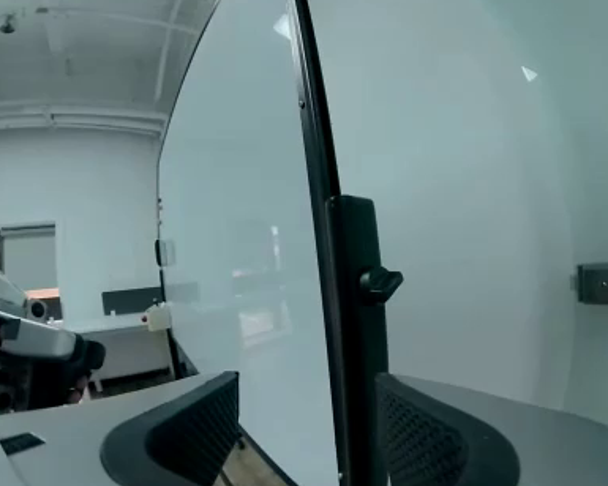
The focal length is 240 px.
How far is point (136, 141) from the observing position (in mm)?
2492

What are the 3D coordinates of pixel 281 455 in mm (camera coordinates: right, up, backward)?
(-33, -296, -262)

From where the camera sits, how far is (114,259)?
7.295 ft

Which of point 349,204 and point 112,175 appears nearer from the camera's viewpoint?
point 349,204

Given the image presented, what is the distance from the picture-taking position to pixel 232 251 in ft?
1.106

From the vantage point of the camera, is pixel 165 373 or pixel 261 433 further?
pixel 165 373

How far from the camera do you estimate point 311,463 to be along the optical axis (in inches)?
8.22

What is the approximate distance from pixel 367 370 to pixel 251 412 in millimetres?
301

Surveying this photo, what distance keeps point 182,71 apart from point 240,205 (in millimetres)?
3393

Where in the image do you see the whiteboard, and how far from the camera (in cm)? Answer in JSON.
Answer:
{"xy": [242, 216], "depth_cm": 30.4}

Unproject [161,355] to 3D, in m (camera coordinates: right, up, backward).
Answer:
(-1.675, -1.303, -2.390)

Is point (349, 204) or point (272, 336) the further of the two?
point (272, 336)

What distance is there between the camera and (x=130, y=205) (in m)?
2.402

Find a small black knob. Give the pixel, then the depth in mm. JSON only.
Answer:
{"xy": [376, 281], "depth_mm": 137}

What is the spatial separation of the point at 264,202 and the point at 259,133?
82 mm

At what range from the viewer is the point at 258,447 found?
326 millimetres

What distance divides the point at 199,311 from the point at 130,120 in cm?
292.4

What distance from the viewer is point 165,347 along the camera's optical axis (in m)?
2.430

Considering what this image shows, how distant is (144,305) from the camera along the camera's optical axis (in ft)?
7.492
